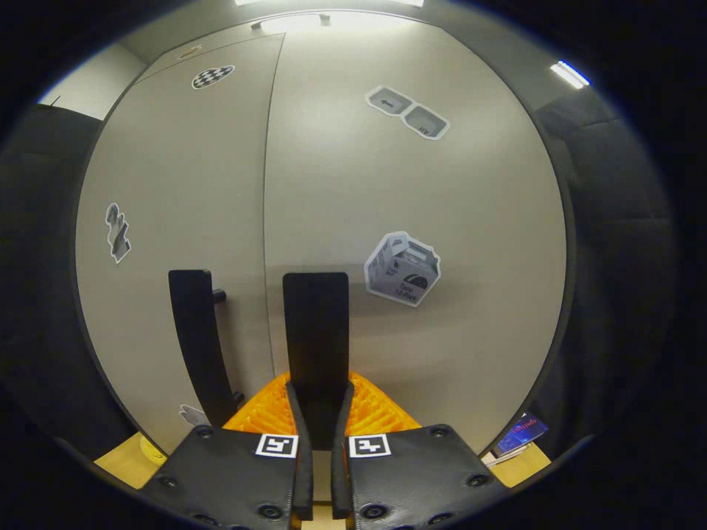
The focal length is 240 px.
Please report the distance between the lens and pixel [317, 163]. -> The camera is 0.129 m from pixel [317, 163].
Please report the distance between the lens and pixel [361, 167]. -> The camera is 0.131 m from pixel [361, 167].
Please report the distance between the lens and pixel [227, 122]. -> The camera is 0.124 m from pixel [227, 122].
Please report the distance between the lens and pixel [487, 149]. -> The camera is 0.135 m from pixel [487, 149].
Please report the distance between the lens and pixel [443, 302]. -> The camera is 0.138 m from pixel [443, 302].
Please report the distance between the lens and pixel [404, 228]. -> The camera is 0.134 m from pixel [404, 228].
